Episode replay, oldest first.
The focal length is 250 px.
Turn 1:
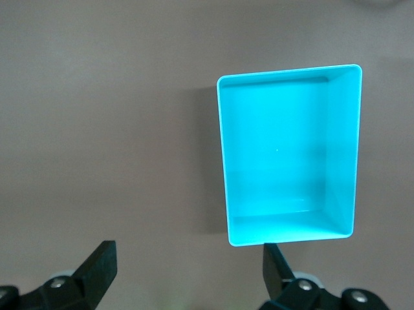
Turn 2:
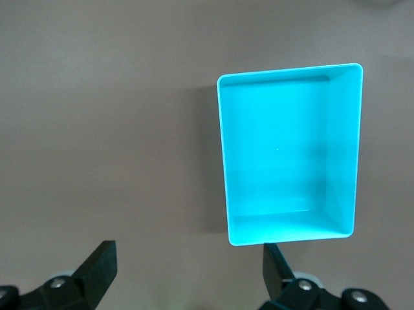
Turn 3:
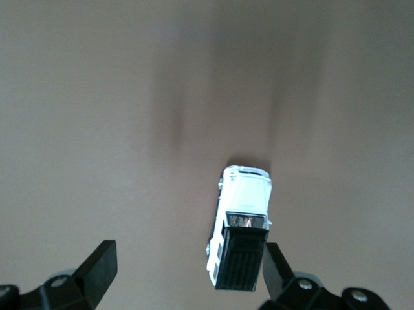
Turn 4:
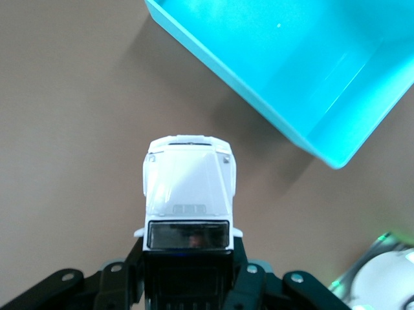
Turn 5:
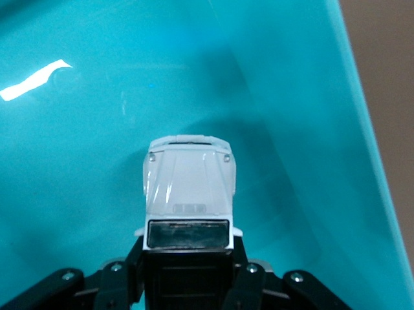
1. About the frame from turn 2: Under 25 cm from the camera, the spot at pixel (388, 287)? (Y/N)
N
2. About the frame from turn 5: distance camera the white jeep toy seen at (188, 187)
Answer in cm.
That's 14.0 cm.
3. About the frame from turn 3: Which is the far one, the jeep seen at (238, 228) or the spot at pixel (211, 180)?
The spot at pixel (211, 180) is deeper.
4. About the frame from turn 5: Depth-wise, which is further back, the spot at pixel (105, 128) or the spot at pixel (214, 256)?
Farther: the spot at pixel (105, 128)
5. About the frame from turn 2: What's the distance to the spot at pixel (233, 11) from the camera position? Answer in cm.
48.1 cm, roughly.
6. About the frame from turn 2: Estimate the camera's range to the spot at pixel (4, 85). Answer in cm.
I'd estimate 51.7 cm.
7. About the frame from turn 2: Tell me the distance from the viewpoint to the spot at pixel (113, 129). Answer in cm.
53.8 cm, roughly.
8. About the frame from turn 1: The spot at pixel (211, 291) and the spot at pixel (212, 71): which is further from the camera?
The spot at pixel (211, 291) sits farther back.
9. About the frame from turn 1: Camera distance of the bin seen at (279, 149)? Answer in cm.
54.7 cm.
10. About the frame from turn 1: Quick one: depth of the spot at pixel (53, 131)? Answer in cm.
54.1 cm or so.
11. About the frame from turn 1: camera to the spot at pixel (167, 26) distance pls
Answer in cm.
49.0 cm or so.
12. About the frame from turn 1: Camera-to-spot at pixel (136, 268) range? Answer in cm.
The camera is 62.0 cm from the spot at pixel (136, 268).
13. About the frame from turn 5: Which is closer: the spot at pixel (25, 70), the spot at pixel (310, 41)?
Pretty sure it's the spot at pixel (310, 41).
